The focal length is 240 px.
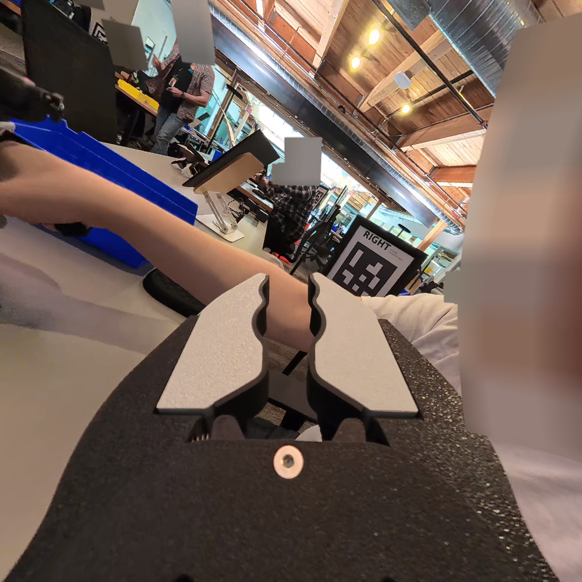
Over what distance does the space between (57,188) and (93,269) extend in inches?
6.20

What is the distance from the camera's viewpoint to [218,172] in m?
0.80

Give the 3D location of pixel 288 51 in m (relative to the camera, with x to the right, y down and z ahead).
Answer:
(-0.045, -4.682, 4.783)

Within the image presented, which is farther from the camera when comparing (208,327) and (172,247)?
(172,247)

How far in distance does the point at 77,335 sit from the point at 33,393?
0.235ft

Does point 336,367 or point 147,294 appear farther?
point 147,294

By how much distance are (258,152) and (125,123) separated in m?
3.95

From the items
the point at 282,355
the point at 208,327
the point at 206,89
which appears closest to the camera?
the point at 208,327

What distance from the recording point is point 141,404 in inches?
2.48

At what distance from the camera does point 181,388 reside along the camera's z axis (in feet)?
0.22

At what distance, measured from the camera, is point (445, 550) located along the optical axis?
0.04 meters

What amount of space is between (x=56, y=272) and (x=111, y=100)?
1368mm

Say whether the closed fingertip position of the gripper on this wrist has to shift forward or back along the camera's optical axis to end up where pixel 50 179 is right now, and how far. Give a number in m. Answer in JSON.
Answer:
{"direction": "forward", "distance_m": 0.074}

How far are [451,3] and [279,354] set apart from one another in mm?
2763

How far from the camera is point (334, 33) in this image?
155.34 inches

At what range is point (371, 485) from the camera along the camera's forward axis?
0.152 ft

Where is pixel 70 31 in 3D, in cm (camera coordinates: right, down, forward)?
(-81.6, -95.9, 90.3)

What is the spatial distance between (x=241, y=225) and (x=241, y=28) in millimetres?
5472

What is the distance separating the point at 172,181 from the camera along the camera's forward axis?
1.12m

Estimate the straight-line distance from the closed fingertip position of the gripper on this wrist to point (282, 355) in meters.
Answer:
1.72

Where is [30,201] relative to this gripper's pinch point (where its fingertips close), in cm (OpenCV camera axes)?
(-22.6, -7.0, 6.9)

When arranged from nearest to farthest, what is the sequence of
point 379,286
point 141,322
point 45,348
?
point 45,348, point 141,322, point 379,286

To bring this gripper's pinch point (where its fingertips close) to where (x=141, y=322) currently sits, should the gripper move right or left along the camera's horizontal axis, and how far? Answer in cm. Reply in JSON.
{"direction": "left", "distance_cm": 19.6}

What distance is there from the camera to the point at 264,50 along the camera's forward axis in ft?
15.11

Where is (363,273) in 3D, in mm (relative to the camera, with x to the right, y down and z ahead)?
(230, -55, 772)

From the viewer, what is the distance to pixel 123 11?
15.863 ft

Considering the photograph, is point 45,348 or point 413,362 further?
point 45,348
